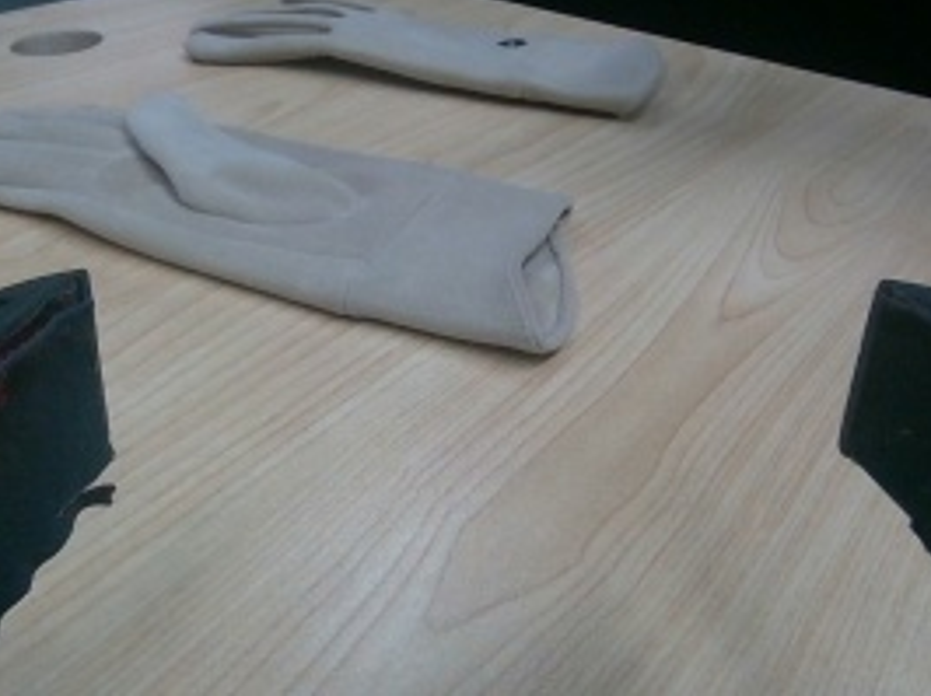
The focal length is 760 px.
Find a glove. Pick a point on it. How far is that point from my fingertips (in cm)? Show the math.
Where the fingertips would meet: pixel (467, 327), depth ≈ 11.4 cm
Glove: pixel (575, 75), depth ≈ 35.2 cm
Forward = object depth - fingertip depth = 35.2 - 11.4 = 23.8 cm
Right of the fingertips ≈ 7.1 cm
Down from the fingertips ≈ -10.1 cm
Distance = √(forward² + right² + down²) = √(23.8² + 7.1² + (-10.1)²) = 26.8 cm
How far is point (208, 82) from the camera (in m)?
0.381
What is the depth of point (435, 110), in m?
0.350
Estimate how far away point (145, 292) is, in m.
0.229
